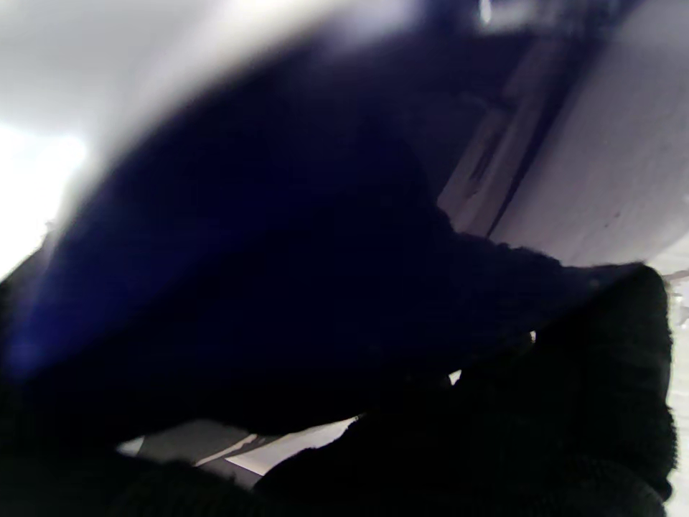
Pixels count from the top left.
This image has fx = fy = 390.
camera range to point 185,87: 5.1 in.
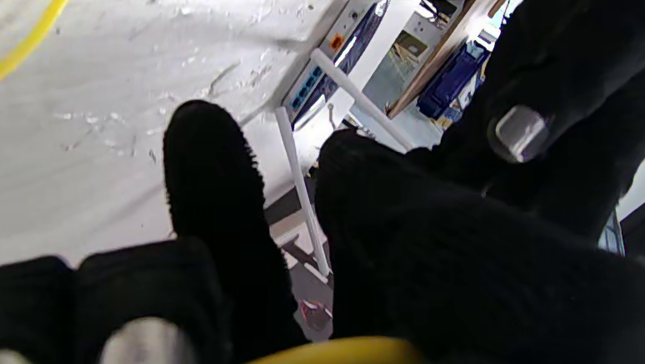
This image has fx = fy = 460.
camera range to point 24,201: 10.2 in.
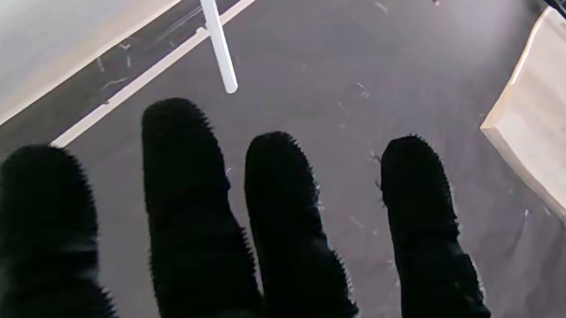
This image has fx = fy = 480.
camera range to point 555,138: 37.1 in.
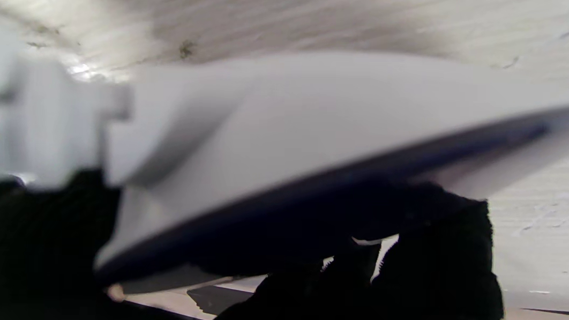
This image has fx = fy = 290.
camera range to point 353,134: 3.2 in.
